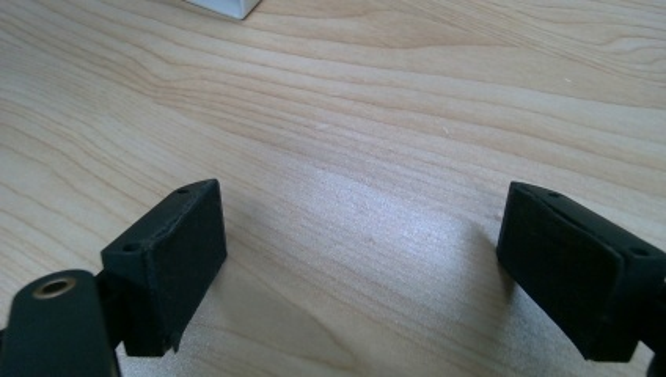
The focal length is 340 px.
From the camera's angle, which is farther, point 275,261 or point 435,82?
point 435,82

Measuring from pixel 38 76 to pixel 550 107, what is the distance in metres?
0.196

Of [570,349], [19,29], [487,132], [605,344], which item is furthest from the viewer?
[19,29]

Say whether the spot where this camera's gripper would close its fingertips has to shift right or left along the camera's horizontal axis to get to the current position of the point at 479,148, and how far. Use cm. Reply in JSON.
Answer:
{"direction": "right", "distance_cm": 4.2}

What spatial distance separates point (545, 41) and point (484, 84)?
38 millimetres

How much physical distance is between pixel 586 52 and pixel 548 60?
0.057ft

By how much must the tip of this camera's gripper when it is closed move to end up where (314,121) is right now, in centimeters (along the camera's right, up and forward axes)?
(-1.5, 3.0, 1.0)

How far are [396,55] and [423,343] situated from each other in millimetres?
105

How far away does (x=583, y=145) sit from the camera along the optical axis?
11.9cm

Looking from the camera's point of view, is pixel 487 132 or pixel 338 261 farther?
pixel 487 132

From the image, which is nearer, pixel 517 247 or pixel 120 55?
pixel 517 247

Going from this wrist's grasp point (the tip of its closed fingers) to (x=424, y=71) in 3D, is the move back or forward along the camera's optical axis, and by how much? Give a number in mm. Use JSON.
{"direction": "forward", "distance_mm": 21}

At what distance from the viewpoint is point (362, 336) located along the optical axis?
9.1 centimetres

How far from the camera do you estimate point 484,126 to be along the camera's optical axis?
122 millimetres

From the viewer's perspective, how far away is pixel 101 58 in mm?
137

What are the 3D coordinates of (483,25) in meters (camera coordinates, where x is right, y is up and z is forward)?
(0.064, 0.069, 0.145)

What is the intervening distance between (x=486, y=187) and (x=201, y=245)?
87 mm

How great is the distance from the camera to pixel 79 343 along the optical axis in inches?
1.90

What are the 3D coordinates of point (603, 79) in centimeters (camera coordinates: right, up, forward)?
(10.6, 4.2, 13.2)

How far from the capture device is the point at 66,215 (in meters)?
0.107

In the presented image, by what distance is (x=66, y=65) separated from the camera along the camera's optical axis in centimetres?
13.5

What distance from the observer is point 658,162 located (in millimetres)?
116

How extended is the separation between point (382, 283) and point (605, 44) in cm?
13.8

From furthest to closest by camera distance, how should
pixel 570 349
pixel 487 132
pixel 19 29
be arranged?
pixel 19 29
pixel 487 132
pixel 570 349

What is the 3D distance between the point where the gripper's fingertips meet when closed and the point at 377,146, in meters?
0.022

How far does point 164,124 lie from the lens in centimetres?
12.2

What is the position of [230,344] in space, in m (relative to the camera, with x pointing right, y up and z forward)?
(-0.027, -0.042, 0.090)
